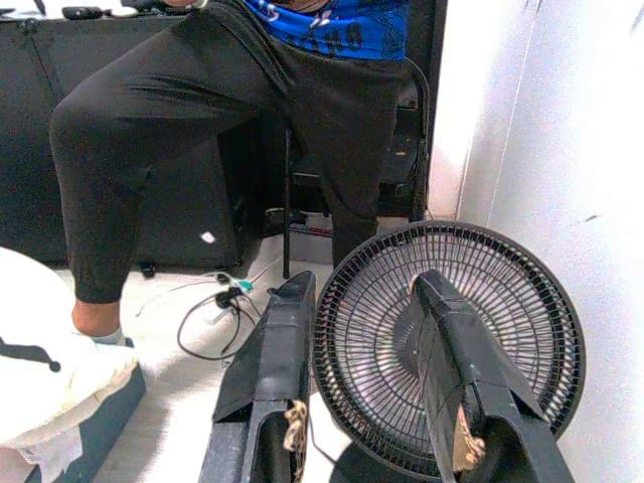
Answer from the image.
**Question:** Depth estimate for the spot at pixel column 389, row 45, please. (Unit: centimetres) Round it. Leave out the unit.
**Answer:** 67

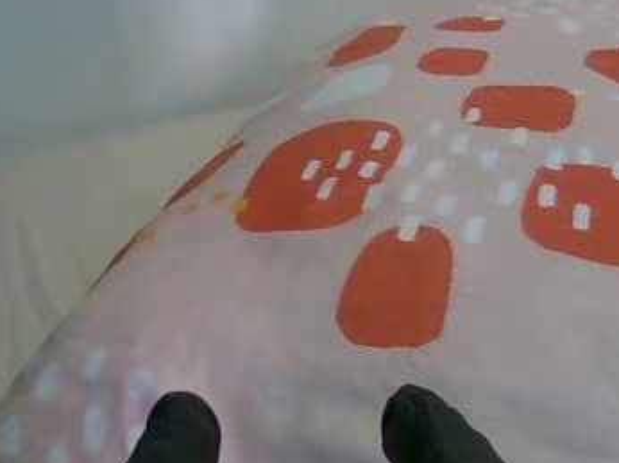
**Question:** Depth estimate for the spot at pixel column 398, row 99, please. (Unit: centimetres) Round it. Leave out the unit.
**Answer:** 34

